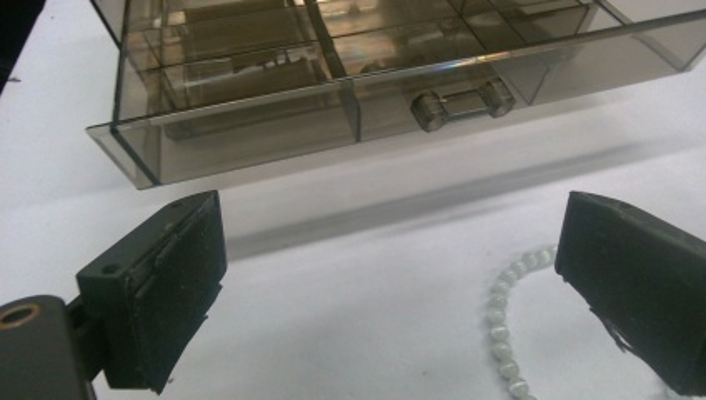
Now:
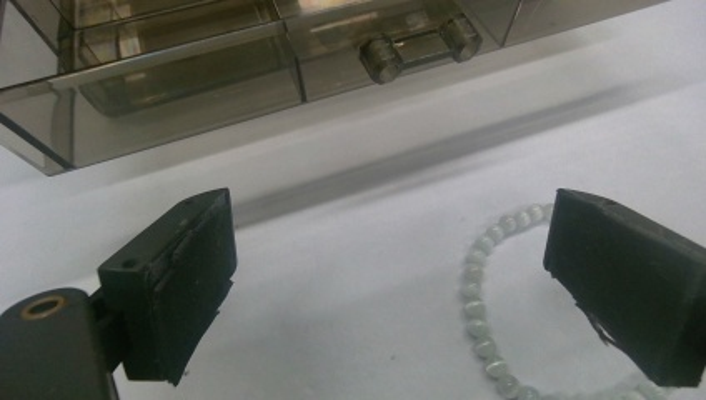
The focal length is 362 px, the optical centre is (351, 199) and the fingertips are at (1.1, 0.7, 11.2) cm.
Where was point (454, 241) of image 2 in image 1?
[481, 272]
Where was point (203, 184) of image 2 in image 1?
[257, 206]
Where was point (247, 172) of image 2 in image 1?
[295, 198]
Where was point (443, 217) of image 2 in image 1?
[471, 250]
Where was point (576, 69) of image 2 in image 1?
[594, 126]
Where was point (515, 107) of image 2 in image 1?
[538, 156]
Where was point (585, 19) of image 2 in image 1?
[603, 85]
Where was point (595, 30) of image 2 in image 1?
[612, 95]
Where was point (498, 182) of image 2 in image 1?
[522, 222]
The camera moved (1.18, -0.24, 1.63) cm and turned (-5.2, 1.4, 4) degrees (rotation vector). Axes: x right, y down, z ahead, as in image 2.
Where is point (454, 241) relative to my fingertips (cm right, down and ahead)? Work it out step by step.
Match in image 1: (481, 272)
Lens distortion: small
Without the rotation = (481, 272) rotated by (5.2, -1.4, -4) degrees = (473, 229)
Disparity in x = 473 - 454 = 19 px
Pixels from centre = 473 - 351 = 122 px
Depth = (focal length * move right - pixels from centre * move ahead) / disparity = (362 * 1.18 - 122 * 1.63) / 19 = (427.16 - 198.86) / 19 = 228.3 / 19 = 12.0 cm
Right of the camera = (x - centre x) * depth / focal length = (454 - 351) * 12.0 / 362 = 3.4 cm
Down from the camera = (y - centre y) * depth / focal length = (241 - 199) * 12.0 / 362 = 1.4 cm
Offset = (right, down, depth) - fingertips = (3.4, 1.4, 12.0) - (1.1, 0.7, 11.2) = (2.3, 0.7, 0.8) cm
Would the fingertips close on that exact spot? maybe
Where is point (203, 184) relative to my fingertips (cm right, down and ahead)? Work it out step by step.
Match in image 1: (257, 206)
Lens distortion: small
Without the rotation = (257, 206) rotated by (5.2, -1.4, -4) degrees = (247, 180)
Disparity in x = 247 - 203 = 44 px
Pixels from centre = 247 - 351 = -104 px
Depth = (focal length * move right - pixels from centre * move ahead) / disparity = (362 * 1.18 - (-104) * 1.63) / 44 = (427.16 - (-169.52)) / 44 = 596.68 / 44 = 13.6 cm
Right of the camera = (x - centre x) * depth / focal length = (203 - 351) * 13.6 / 362 = -5.6 cm
Down from the camera = (y - centre y) * depth / focal length = (184 - 199) * 13.6 / 362 = -0.6 cm
Offset = (right, down, depth) - fingertips = (-5.6, -0.6, 13.6) - (1.1, 0.7, 11.2) = (-6.7, -1.3, 2.4) cm
Would the fingertips close on that exact spot? no
